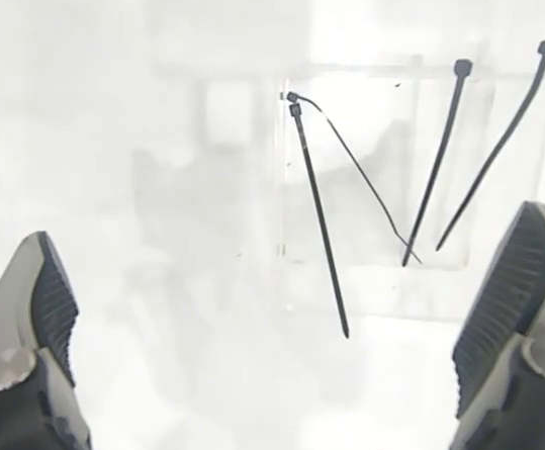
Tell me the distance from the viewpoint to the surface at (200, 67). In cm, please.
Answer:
18.7
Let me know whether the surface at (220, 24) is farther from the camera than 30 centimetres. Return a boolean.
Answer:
false
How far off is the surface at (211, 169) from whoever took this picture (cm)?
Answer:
20.1
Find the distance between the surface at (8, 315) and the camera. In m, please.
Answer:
0.093
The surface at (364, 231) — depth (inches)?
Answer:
8.1
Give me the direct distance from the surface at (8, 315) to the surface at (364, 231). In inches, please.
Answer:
5.9
